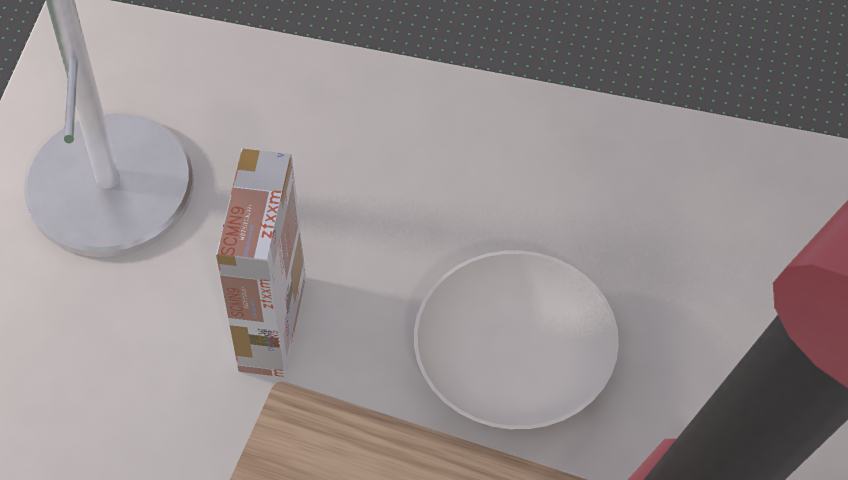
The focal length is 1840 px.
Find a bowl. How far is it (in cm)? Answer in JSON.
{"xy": [516, 339], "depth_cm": 145.5}
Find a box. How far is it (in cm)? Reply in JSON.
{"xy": [262, 262], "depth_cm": 129.7}
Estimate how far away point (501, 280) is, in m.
1.47
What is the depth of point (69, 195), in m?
1.52
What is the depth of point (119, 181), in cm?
152.6
